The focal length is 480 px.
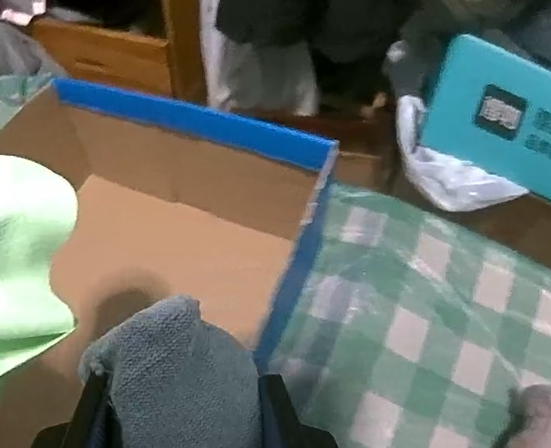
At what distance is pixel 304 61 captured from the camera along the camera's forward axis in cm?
82.2

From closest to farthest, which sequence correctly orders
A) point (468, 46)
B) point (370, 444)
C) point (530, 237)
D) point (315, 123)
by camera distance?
point (370, 444) < point (468, 46) < point (530, 237) < point (315, 123)

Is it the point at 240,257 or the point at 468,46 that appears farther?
the point at 468,46

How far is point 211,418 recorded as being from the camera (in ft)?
0.34

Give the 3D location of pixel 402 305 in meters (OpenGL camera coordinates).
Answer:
(0.095, -0.057, -0.345)

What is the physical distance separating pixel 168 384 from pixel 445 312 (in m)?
0.29

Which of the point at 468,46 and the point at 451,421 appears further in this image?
the point at 468,46

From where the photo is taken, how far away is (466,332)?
1.121 ft

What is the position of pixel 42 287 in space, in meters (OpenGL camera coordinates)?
(-0.080, -0.021, -0.151)

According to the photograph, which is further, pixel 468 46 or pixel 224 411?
pixel 468 46

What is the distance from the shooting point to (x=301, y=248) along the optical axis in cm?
25.9

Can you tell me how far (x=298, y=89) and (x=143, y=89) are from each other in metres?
0.29

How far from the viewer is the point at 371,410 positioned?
300mm

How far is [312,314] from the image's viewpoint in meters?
0.34

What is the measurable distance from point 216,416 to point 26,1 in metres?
1.01

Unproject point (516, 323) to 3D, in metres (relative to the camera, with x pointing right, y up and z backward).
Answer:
(0.196, -0.073, -0.347)

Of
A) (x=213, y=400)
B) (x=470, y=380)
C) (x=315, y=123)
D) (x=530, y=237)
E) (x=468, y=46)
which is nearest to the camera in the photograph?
(x=213, y=400)

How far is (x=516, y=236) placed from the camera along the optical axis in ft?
1.88

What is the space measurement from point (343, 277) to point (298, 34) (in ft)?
1.16

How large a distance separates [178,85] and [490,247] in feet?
2.14

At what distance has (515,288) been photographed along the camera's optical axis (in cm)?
36.0

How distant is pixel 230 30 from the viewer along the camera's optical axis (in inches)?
22.53

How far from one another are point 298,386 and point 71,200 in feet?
0.66
